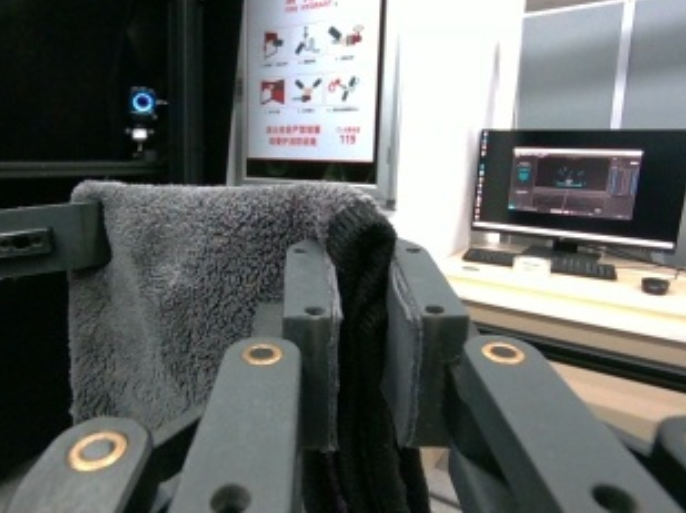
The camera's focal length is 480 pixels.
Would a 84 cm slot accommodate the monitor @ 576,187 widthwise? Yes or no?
yes
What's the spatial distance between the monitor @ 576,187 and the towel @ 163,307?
Around 167.5 cm.
